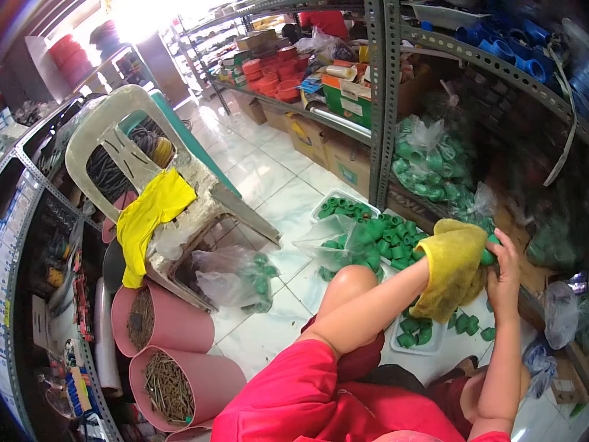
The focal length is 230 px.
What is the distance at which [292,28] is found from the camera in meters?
1.84

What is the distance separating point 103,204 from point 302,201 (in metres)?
0.90

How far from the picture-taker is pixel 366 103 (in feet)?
2.09

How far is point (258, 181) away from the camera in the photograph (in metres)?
1.31

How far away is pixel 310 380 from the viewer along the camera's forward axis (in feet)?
0.68

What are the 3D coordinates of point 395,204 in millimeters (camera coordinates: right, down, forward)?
(396, -66, 826)

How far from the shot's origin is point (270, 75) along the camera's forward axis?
0.94 meters

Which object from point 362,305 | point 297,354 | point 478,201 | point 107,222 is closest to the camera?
point 297,354

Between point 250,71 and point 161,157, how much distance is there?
2.809 feet

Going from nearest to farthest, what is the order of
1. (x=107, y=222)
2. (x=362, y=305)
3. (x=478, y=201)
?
(x=362, y=305) < (x=478, y=201) < (x=107, y=222)

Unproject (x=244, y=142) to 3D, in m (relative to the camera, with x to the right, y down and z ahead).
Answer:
(-0.395, -0.610, 1.657)

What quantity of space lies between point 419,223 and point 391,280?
0.58 meters

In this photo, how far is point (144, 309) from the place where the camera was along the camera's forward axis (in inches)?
27.21

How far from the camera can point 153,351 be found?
21.63 inches

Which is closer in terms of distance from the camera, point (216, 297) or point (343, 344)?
point (343, 344)

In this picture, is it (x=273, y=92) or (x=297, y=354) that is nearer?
(x=297, y=354)

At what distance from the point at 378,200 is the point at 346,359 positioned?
2.235ft

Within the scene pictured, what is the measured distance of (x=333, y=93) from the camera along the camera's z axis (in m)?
0.72

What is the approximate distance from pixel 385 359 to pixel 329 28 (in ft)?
8.58

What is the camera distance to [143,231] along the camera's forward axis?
0.60 m

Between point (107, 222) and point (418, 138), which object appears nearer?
point (418, 138)

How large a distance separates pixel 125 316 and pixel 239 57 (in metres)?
1.43

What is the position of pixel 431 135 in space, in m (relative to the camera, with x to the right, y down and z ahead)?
(0.363, -0.233, 0.497)
